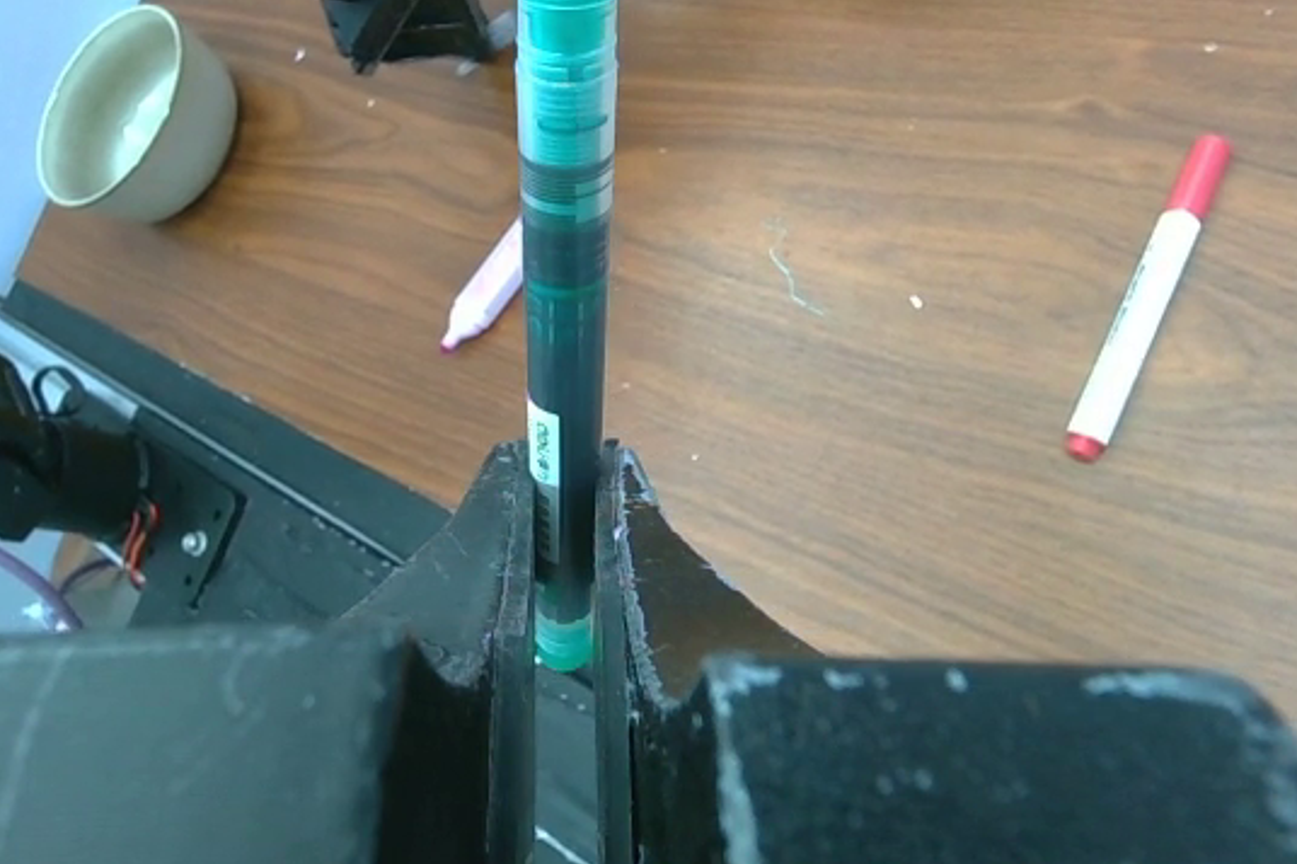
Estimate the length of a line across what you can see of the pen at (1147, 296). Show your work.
Real size ≈ 12.5 cm
Edge pixels: (1078, 458), (1216, 136)
Size in the image = sqrt((1216 - 1078)^2 + (458 - 136)^2) = 350 px
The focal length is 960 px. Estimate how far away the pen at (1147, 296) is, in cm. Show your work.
Distance from the camera = focal length * real size / size in the image = 960 * 12.5 / 350 = 34.3 cm
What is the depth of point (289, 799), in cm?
3.1
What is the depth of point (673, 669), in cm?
6.9
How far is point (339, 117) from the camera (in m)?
0.587
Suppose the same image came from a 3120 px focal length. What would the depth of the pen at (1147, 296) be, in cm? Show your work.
Distance from the camera = focal length * real size / size in the image = 3120 * 12.5 / 350 = 111.4 cm
